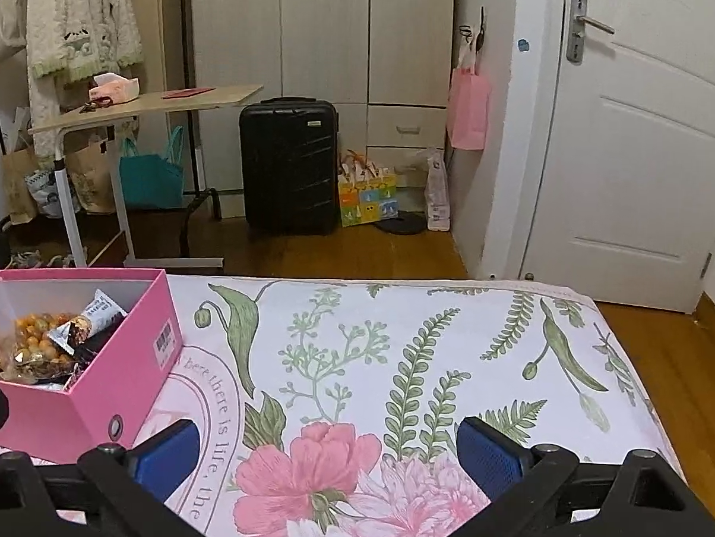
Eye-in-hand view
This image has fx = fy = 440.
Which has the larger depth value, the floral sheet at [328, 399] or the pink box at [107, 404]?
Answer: The floral sheet, by depth.
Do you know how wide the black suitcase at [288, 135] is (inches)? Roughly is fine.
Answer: Something like 14 in.
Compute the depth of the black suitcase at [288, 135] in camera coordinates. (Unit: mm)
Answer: 1528 mm or so.
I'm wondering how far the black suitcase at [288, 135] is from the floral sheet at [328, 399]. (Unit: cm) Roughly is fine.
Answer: Roughly 133 cm.
